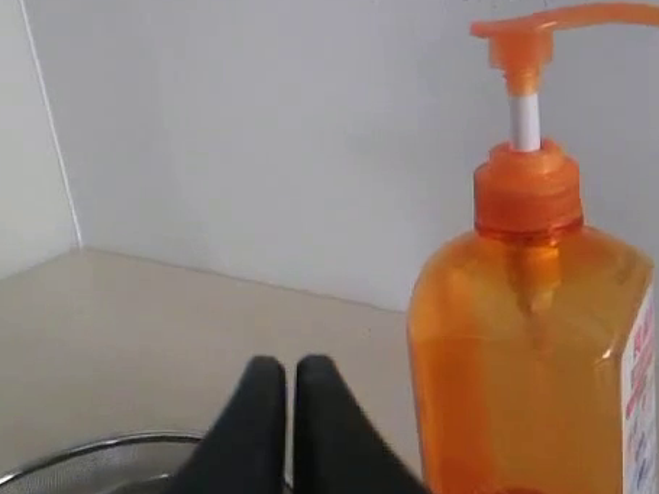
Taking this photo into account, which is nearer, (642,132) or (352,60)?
(642,132)

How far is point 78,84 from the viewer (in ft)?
2.650

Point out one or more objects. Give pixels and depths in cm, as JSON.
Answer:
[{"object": "orange soap bottle", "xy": [535, 374], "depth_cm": 23.5}]

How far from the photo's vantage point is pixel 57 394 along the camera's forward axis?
59.5 cm

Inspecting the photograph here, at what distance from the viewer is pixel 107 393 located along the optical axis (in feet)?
1.946

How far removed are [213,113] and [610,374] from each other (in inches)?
21.42

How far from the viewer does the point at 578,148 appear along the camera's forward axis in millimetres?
504

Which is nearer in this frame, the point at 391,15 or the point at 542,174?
the point at 542,174

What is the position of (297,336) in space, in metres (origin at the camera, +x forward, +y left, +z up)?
(0.650, 0.029, -0.081)

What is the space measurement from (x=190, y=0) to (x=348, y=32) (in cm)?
17.9

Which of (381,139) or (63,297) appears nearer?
(381,139)

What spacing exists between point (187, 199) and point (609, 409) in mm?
608

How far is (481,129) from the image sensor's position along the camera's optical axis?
54.0 cm

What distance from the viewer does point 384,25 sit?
21.68 inches

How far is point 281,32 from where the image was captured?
611mm

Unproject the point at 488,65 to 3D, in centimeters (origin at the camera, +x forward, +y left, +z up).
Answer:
(51.6, -11.5, 13.1)

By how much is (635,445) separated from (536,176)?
0.099 metres

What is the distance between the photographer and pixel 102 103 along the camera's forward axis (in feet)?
2.614
